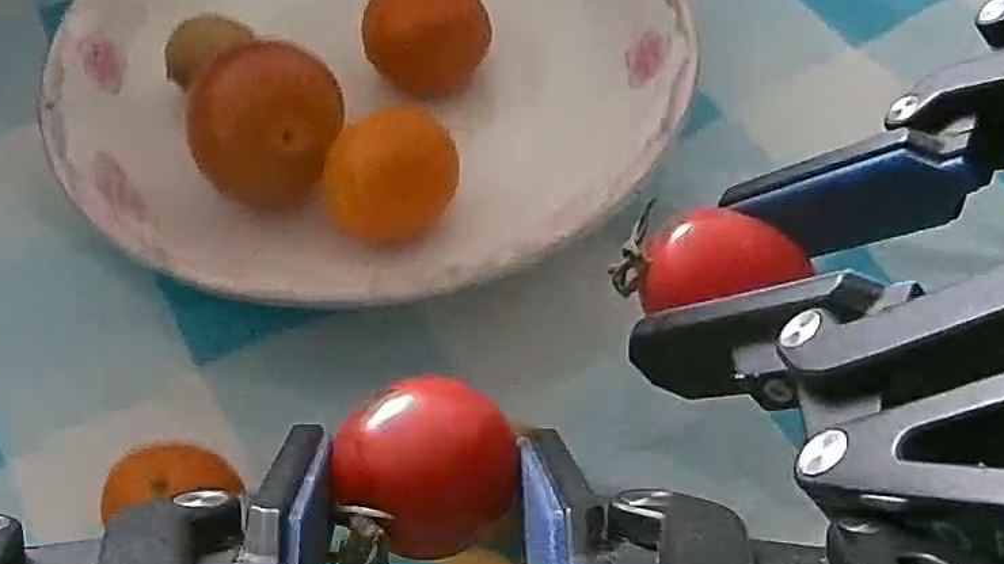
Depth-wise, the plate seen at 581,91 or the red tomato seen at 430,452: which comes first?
The red tomato is closest.
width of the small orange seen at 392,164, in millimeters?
About 34 mm across.
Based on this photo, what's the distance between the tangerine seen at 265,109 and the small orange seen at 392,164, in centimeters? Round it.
Somewhere around 3 cm.
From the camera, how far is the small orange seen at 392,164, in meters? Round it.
Looks like 0.24 m.
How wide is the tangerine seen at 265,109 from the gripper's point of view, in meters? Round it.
Maybe 0.04 m.
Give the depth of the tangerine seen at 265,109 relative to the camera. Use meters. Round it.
Approximately 0.24 m.
